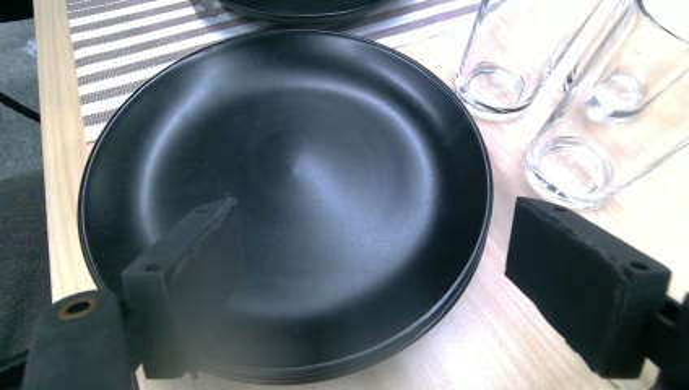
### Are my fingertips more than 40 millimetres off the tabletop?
yes

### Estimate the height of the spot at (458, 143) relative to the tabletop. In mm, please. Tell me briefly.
It's 31 millimetres up.

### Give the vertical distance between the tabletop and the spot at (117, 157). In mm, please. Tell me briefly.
Its height is 31 millimetres.

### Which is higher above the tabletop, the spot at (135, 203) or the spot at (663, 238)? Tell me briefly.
It's the spot at (135, 203).

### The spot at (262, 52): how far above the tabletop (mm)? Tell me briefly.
Its height is 31 millimetres.

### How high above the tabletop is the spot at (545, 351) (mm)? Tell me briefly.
Its height is 0 millimetres.

